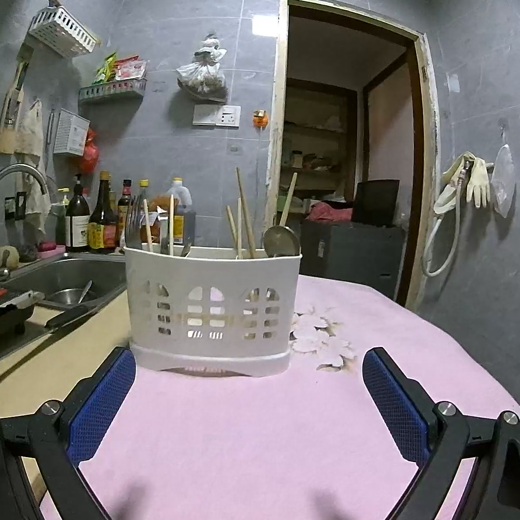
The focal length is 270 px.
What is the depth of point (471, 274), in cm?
81.1
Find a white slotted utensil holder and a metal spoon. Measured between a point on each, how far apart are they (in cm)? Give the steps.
White slotted utensil holder: pixel (212, 310), depth ≈ 25.6 cm
Metal spoon: pixel (280, 239), depth ≈ 27.6 cm
Gap in the image plane ≈ 9.7 cm
Depth gap = 27.6 − 25.6 = 2.0 cm
Total distance = √(gap in the image plane² + depth gap²) = √(9.7² + 2.0²) = 9.9 cm
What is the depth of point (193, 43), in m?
0.784
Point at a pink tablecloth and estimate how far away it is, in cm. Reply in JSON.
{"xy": [245, 438], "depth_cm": 18.2}
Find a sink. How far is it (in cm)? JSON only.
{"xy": [77, 279], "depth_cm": 71.3}
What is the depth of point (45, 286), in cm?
61.2
